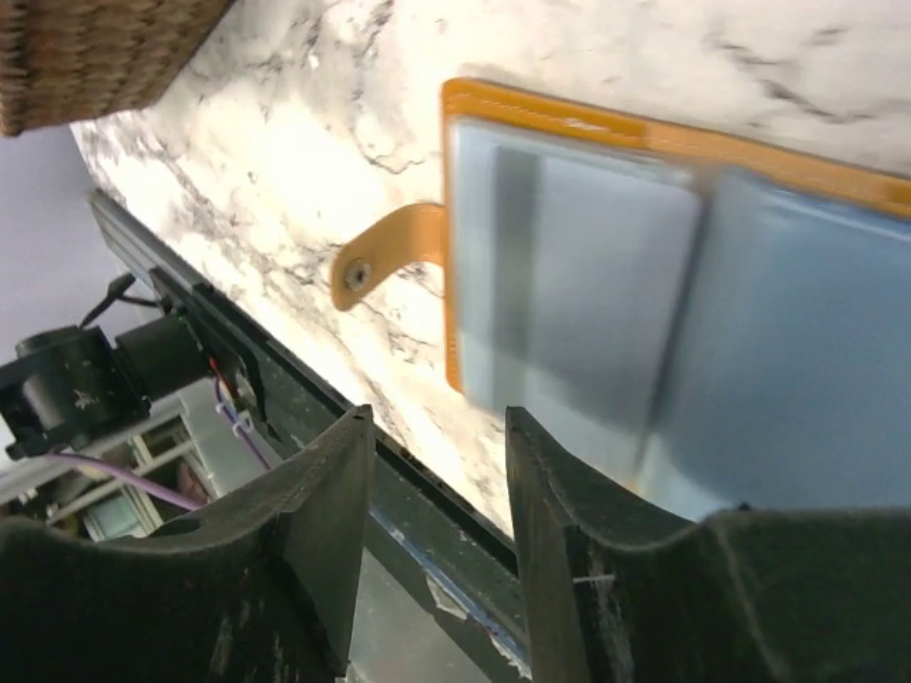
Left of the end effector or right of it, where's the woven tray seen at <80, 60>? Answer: left
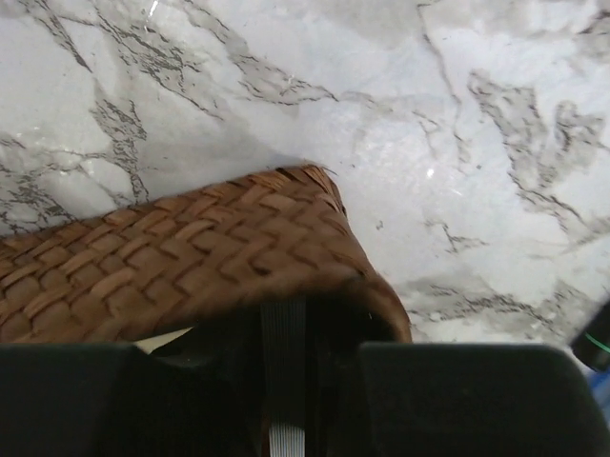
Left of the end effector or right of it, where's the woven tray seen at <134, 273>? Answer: left
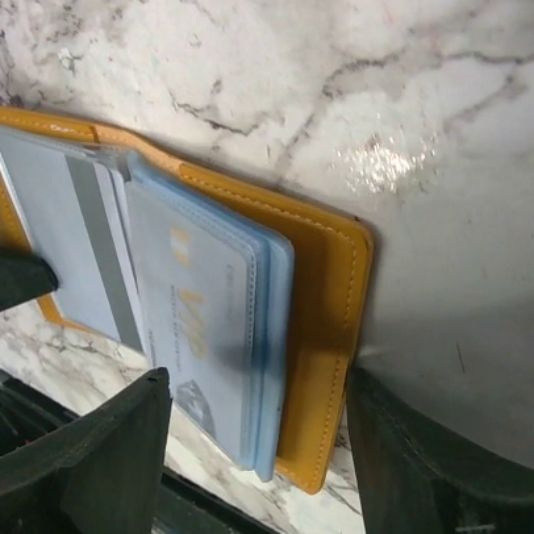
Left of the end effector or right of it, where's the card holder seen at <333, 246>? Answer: right
